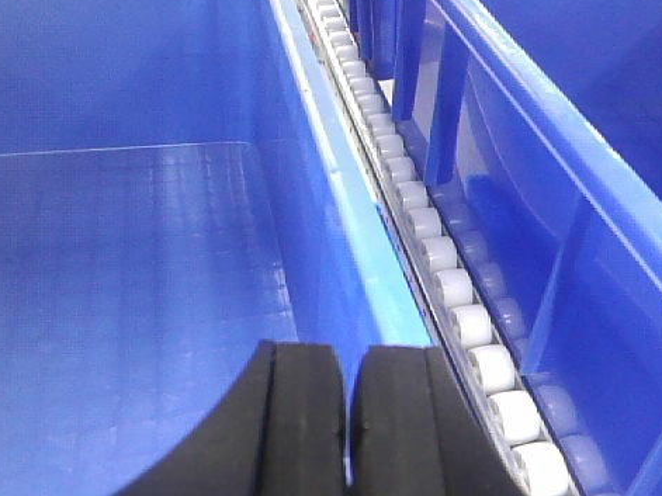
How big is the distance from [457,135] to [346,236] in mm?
246

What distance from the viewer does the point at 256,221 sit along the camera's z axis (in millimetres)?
502

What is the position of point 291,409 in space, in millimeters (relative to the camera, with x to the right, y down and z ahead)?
(-6, 23, 100)

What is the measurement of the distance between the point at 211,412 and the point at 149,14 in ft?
1.48

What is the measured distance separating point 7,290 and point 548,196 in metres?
0.33

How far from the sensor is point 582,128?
1.067ft

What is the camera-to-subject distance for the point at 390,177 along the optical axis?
604 millimetres

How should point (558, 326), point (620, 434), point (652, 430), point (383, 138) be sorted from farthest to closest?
point (383, 138)
point (558, 326)
point (620, 434)
point (652, 430)

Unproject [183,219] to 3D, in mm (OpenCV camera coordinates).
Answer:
(-107, -20, 501)

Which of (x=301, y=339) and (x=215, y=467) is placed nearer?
(x=215, y=467)

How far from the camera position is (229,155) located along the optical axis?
561 millimetres

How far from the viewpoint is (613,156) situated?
1.012 ft

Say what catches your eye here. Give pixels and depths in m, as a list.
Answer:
- open crate (106,257): 0.468 m

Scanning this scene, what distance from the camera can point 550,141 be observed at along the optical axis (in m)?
0.34

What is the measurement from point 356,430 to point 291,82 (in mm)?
297

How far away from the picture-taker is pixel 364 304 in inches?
9.60

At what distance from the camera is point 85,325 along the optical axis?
42.2 centimetres

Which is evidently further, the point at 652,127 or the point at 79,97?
the point at 652,127
